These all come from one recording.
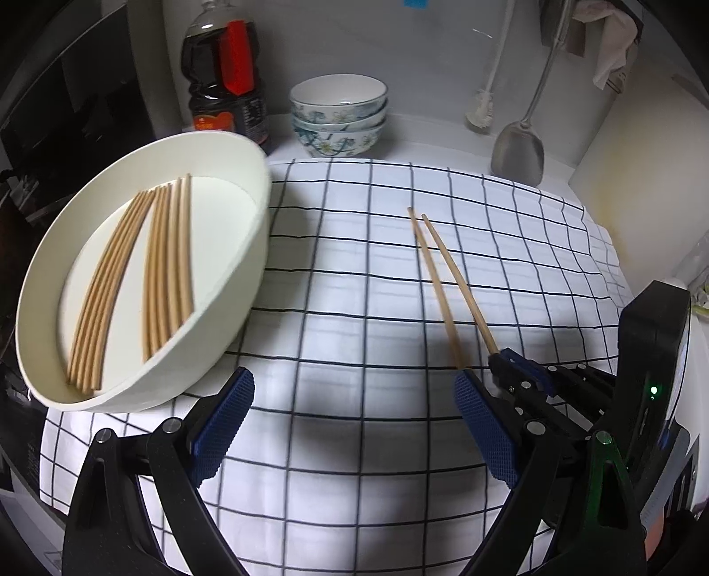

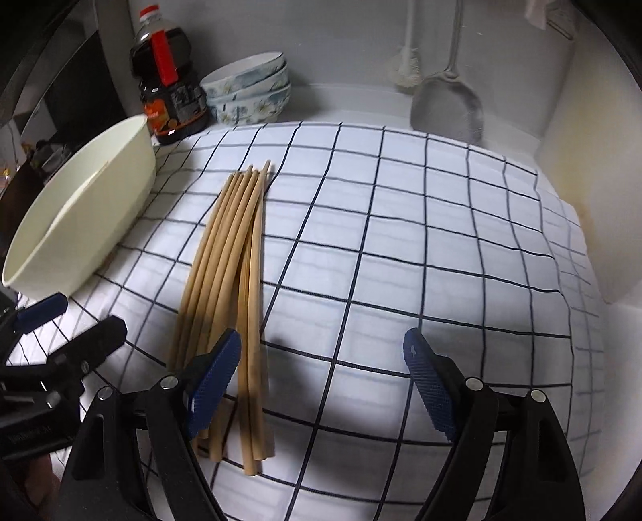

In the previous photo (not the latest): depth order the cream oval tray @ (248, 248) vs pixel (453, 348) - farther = Pixel (453, 348).
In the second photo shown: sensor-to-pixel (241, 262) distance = 173 millimeters.
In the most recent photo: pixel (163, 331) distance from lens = 146 millimeters.
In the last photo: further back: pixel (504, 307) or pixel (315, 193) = Pixel (315, 193).
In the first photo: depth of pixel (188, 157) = 235 millimeters.
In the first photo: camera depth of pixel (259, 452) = 152 millimeters.
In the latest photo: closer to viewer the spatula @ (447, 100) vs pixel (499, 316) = Pixel (499, 316).
